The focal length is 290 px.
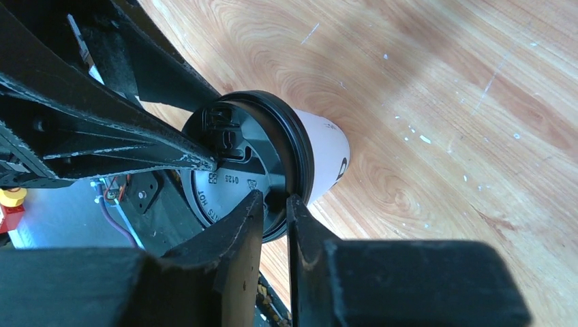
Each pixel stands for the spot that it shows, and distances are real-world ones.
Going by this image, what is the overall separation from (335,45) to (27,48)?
206 mm

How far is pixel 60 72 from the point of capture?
104mm

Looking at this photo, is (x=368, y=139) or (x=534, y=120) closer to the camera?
(x=534, y=120)

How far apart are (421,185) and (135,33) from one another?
210 mm

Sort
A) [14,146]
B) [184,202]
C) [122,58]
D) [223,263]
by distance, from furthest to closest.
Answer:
1. [184,202]
2. [122,58]
3. [14,146]
4. [223,263]

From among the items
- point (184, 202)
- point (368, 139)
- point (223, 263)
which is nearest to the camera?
point (223, 263)

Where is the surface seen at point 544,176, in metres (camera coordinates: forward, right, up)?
(0.183, 0.163, -0.009)

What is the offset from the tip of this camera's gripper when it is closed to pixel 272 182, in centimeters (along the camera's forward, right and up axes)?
(0.0, -0.1, 0.7)

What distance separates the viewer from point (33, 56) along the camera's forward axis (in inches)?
3.77

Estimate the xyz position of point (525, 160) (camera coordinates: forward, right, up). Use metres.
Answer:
(0.187, 0.155, 0.001)

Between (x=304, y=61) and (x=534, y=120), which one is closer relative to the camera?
(x=534, y=120)

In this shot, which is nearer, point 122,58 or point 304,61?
point 122,58

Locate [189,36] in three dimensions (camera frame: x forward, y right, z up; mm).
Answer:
(334, -110, 144)

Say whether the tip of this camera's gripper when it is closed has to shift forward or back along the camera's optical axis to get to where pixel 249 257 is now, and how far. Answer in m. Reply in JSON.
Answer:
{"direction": "back", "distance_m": 0.042}

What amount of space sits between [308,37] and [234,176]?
0.16m

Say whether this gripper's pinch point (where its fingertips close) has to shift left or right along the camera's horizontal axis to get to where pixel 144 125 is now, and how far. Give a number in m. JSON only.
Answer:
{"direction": "left", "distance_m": 0.058}

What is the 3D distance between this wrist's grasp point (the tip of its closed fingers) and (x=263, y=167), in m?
0.02

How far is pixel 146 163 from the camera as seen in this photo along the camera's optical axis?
0.16 metres

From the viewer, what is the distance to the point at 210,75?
32.3 centimetres

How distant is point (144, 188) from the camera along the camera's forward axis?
399 mm

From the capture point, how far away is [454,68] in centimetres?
20.3

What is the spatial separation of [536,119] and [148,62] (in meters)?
0.24

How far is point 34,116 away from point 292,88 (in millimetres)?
194

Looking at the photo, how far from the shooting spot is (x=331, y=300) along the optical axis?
0.111 ft

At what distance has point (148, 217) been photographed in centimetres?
40.6

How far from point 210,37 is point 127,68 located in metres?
0.17

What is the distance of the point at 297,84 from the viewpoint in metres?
0.27
